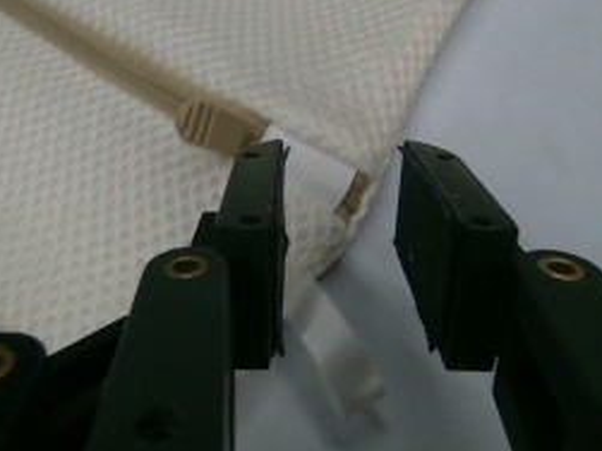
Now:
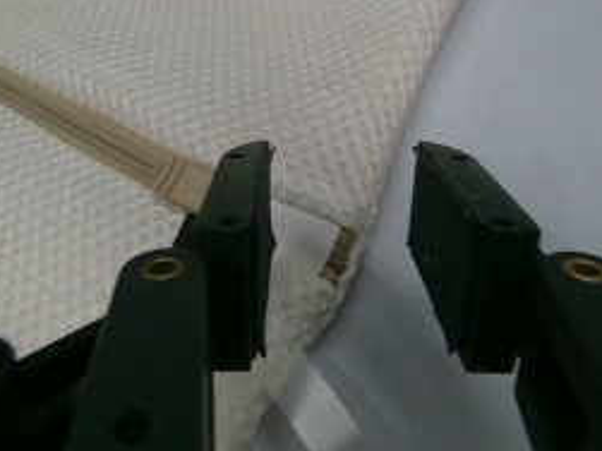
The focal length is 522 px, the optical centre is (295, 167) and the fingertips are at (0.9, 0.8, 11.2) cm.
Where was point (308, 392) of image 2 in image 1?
[317, 312]
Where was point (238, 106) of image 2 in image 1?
[266, 52]
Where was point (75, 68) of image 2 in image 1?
[106, 2]
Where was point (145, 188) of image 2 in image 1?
[169, 119]
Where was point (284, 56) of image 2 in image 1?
[311, 12]
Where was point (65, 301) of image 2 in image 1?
[89, 219]
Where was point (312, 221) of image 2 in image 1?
[330, 163]
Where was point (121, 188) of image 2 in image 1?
[147, 117]
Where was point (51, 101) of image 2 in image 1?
[80, 31]
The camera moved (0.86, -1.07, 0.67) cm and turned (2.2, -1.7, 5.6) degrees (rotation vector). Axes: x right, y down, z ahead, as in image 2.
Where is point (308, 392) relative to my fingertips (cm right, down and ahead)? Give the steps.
Same point in image 1: (317, 312)
Lens distortion: small
Corrected for the turn = (317, 312) rotated by (-2.2, 1.7, -5.6) degrees = (348, 330)
Disparity in y = 330 − 392 = -62 px
Pixels from centre = 330 − 167 = 163 px
Depth = (focal length × move down − pixels from centre × move ahead) / disparity = (522 × (-1.07) − 163 × 0.67) / (-62) = (-558.54 − 109.21) / (-62) = -667.75 / (-62) = 10.8 cm
Right of the camera = (x − centre x) × depth / focal length = (308 − 295) × 10.8 / 522 = 0.3 cm
Down from the camera = (y − centre y) × depth / focal length = (392 − 167) × 10.8 / 522 = 4.7 cm
From the fingertips = (right, down, depth) − fingertips = (0.3, 4.7, 10.8) − (0.9, 0.8, 11.2) = (-0.6, 3.9, -0.4) cm
Would the fingertips close on that exact spot? no
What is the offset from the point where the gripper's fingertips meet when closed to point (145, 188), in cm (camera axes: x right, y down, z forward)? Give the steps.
Same point in image 1: (169, 119)
Lens distortion: small
Corrected for the turn = (169, 119) rotated by (-2.2, 1.7, -5.6) degrees = (182, 151)
Disparity in x = 182 − 145 = 37 px
Pixels from centre = 182 − 295 = -113 px
Depth = (focal length × move right − pixels from centre × move ahead) / disparity = (522 × 0.86 − (-113) × 0.67) / 37 = (448.92 − (-75.71)) / 37 = 524.63 / 37 = 14.2 cm
Right of the camera = (x − centre x) × depth / focal length = (145 − 295) × 14.2 / 522 = -4.1 cm
Down from the camera = (y − centre y) × depth / focal length = (188 − 167) × 14.2 / 522 = 0.6 cm
From the fingertips = (right, down, depth) − fingertips = (-4.1, 0.6, 14.2) − (0.9, 0.8, 11.2) = (-5.0, -0.2, 3.0) cm
Would the fingertips close on that exact spot? no
